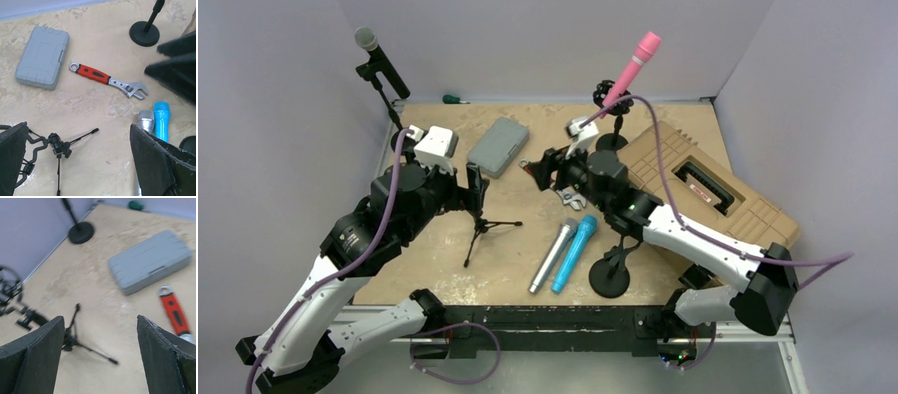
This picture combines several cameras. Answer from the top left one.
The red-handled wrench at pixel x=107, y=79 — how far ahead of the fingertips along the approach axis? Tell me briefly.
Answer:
0.325 m.
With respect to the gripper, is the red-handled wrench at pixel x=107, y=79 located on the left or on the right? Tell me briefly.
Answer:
Should be right.
